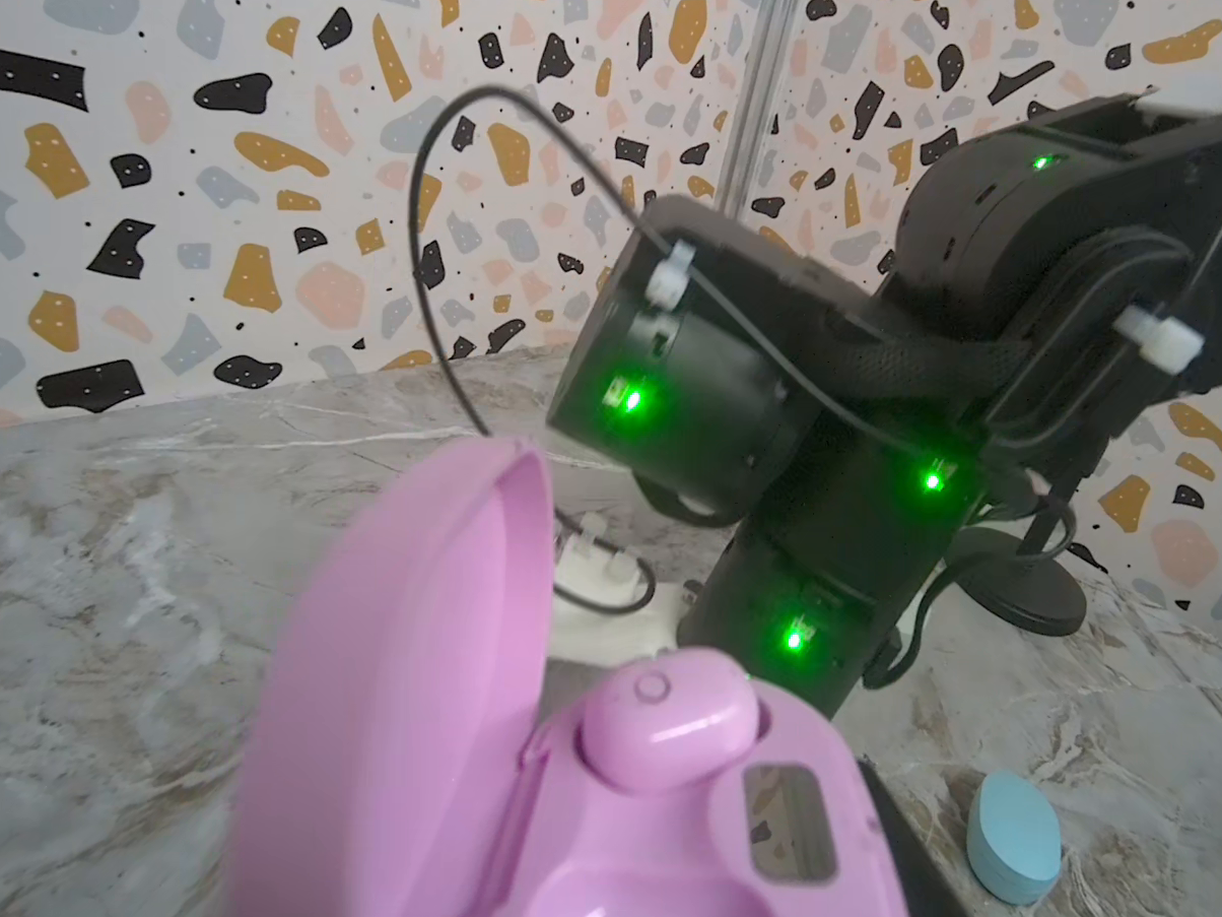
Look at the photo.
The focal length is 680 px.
Depth relative to the camera, the charging case at (568,844) vs the closed blue case at (1015,834): closer or farther?
Answer:
closer
From the camera's view, to reach the charging case at (568,844), which way must the closed blue case at (1015,834) travel horizontally?
Answer:
left
Quick one: the closed blue case at (1015,834) narrower than 7 cm? True or false?
Answer:
true
